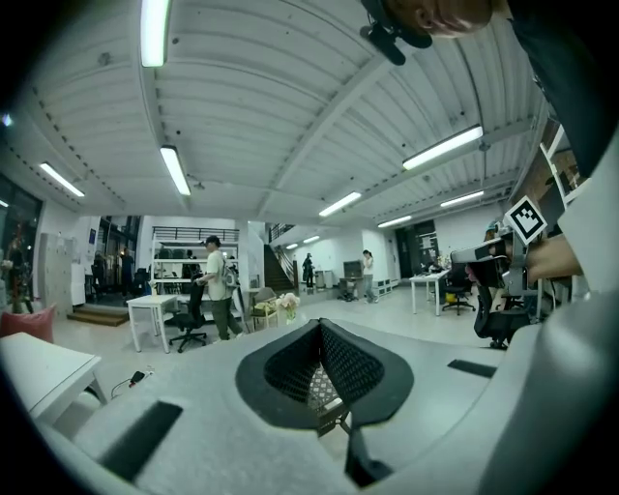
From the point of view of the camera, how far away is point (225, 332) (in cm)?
181.1

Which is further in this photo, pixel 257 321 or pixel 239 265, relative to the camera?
pixel 239 265

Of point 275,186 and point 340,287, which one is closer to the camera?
point 275,186

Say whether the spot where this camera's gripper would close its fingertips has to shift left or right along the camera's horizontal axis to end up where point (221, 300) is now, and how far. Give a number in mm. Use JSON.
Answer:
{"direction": "left", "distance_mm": 1322}

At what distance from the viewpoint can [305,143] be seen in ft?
5.43

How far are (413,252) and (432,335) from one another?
196.48 inches

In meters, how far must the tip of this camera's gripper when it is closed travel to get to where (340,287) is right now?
5.28

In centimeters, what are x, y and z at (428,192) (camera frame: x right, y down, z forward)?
(319.9, -156.5, 334.6)

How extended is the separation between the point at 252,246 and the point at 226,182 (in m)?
4.00

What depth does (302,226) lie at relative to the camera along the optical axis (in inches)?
227.67

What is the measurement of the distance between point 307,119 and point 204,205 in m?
3.31

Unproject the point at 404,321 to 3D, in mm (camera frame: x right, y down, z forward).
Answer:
(1702, 1384, 2348)

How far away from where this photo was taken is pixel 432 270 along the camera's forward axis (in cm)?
290.1

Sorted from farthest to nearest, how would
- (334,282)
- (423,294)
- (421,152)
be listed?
(334,282) > (423,294) > (421,152)

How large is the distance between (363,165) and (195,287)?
11.033 ft

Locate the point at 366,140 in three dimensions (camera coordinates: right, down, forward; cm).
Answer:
(75.1, -158.3, 179.3)

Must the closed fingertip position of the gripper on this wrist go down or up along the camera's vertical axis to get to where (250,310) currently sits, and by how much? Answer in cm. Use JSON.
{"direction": "down", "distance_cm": 142.8}

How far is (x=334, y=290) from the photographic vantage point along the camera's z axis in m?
5.08

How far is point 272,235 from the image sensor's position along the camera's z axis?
6276 millimetres

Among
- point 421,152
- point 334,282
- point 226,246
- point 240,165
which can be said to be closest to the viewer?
point 421,152

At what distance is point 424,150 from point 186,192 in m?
3.69

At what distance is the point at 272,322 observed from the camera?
2902mm

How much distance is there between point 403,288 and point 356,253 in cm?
249.8

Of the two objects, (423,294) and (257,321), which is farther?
(423,294)

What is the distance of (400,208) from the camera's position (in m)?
4.43

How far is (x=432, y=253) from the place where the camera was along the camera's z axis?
3461mm

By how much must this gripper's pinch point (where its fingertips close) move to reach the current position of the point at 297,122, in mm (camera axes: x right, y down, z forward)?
(-222, -1618, 1362)
